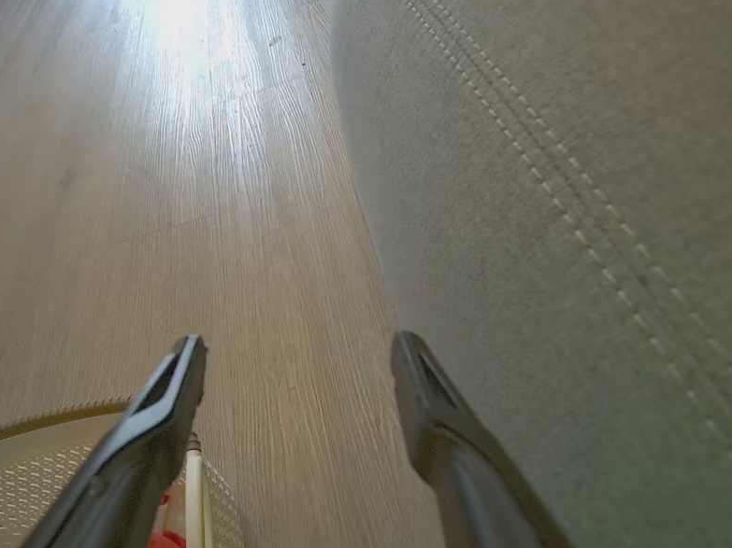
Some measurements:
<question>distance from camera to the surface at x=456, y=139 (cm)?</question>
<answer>17.7 cm</answer>
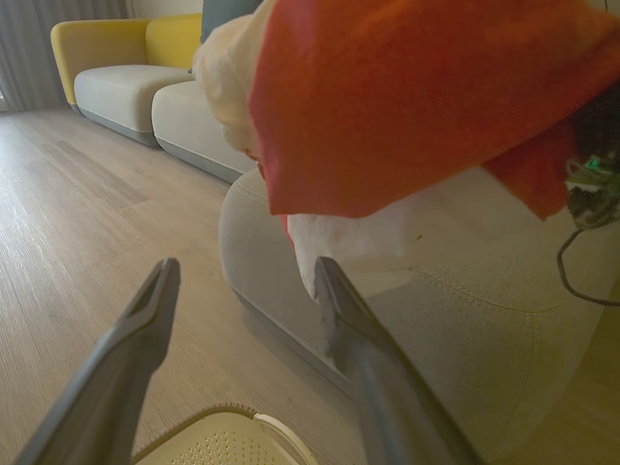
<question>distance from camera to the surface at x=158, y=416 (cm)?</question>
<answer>56.7 cm</answer>
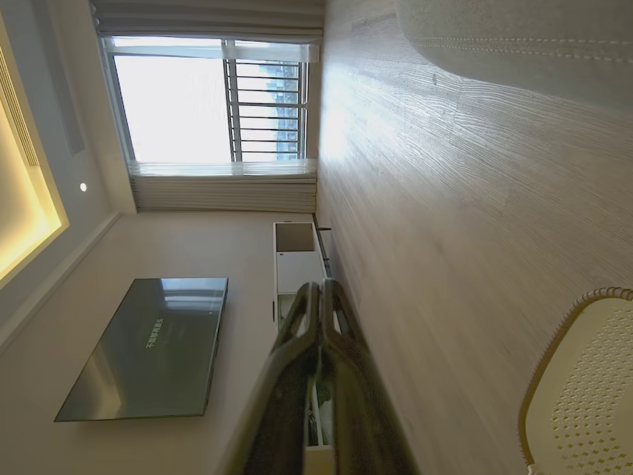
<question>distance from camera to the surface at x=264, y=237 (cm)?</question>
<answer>327.8 cm</answer>
